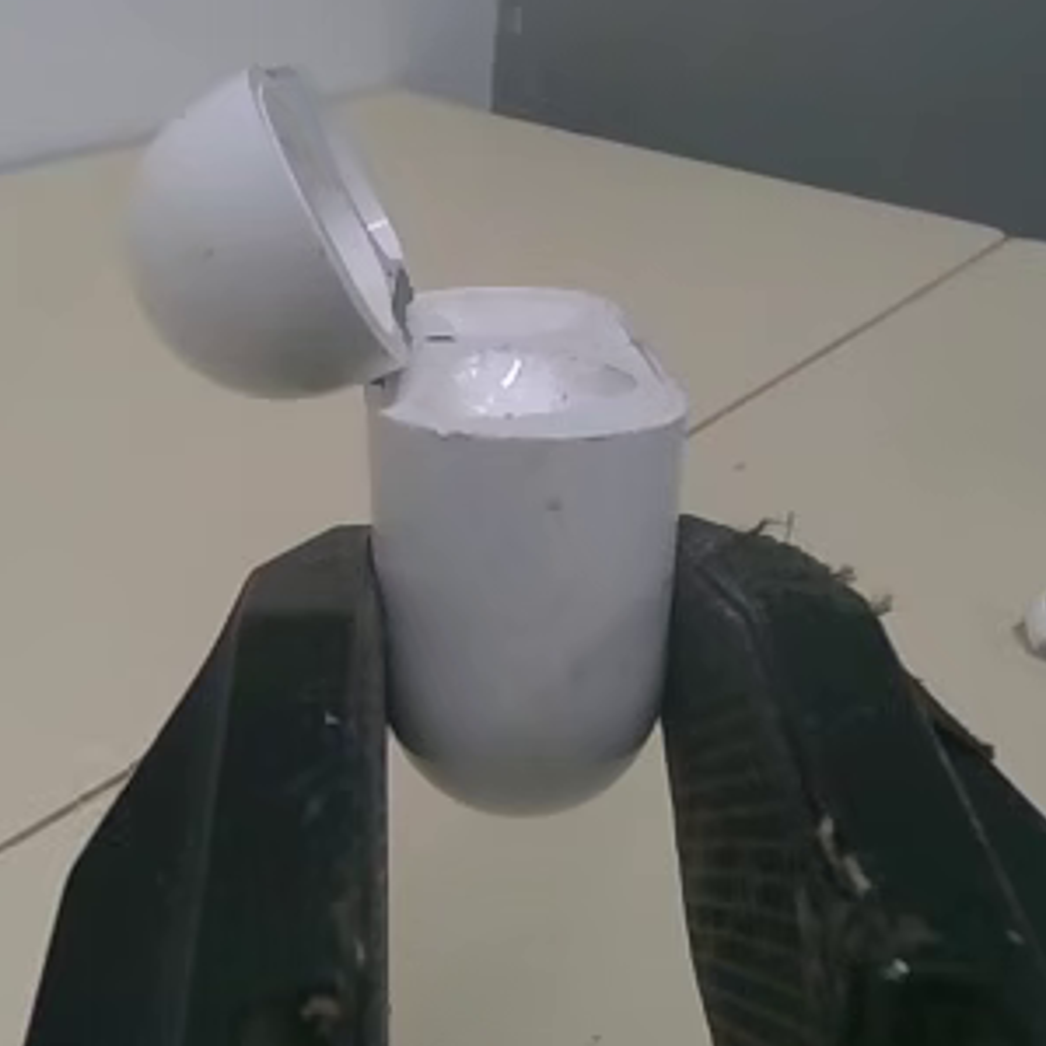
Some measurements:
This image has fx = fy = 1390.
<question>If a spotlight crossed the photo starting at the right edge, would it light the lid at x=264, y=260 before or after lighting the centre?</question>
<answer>after</answer>
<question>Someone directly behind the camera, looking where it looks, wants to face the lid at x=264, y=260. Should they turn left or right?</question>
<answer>left</answer>
